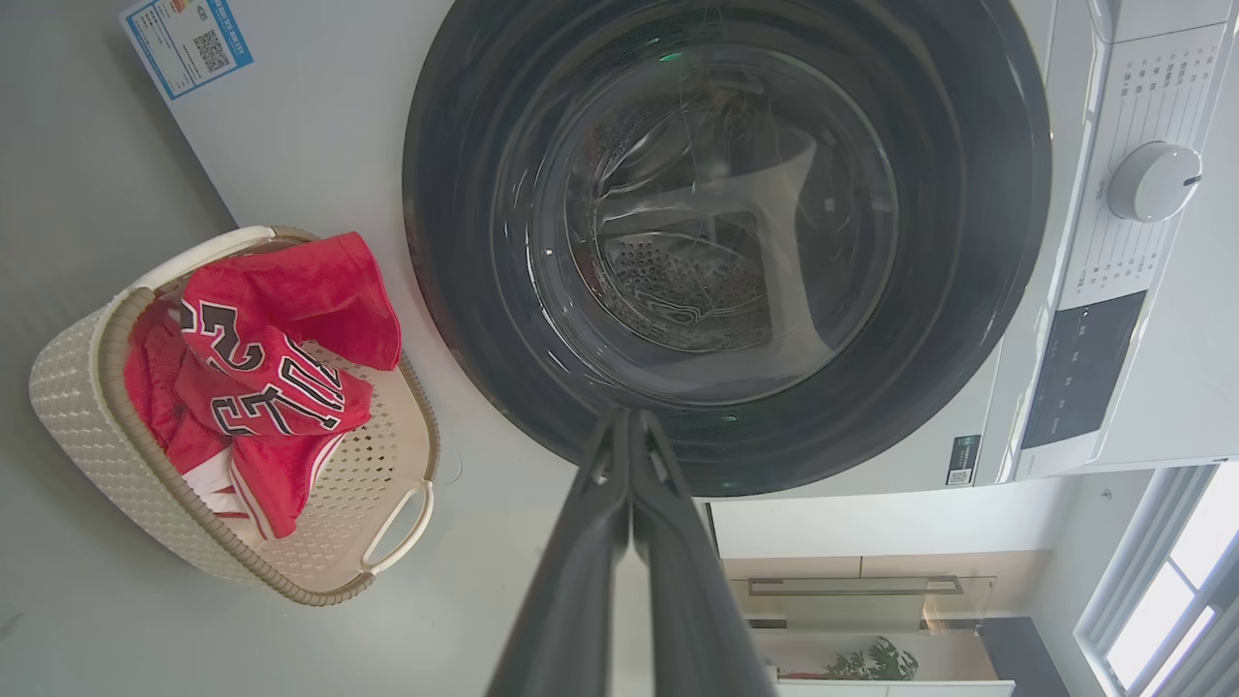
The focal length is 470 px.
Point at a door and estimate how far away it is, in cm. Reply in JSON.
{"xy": [465, 291], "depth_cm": 37.2}
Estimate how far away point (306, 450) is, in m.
0.336
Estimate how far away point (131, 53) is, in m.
0.291
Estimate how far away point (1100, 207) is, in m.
0.286
